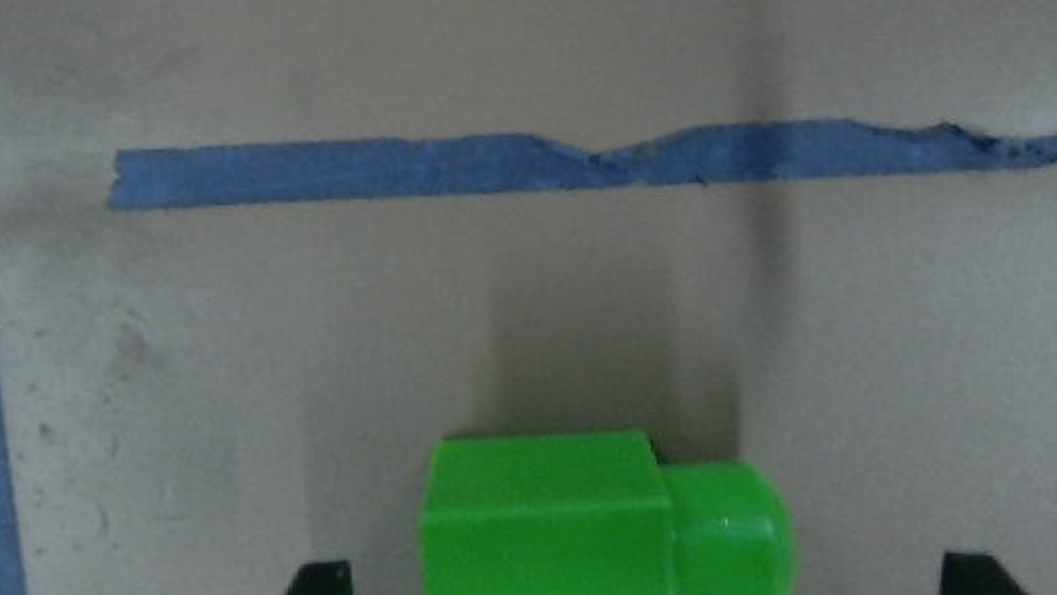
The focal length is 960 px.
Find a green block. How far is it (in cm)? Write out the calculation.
Location: (595, 575)
Edge pixels: (425, 581), (790, 581)
Span in pixels = 790 − 425 = 365 px
Actual span ≈ 5.7 cm
Depth = focal length × actual span ÷ span in pixels = 960 × 5.7 ÷ 365 = 15.0 cm
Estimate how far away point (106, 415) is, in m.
0.170
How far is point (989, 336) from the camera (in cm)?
17.5
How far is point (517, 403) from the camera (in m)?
0.173
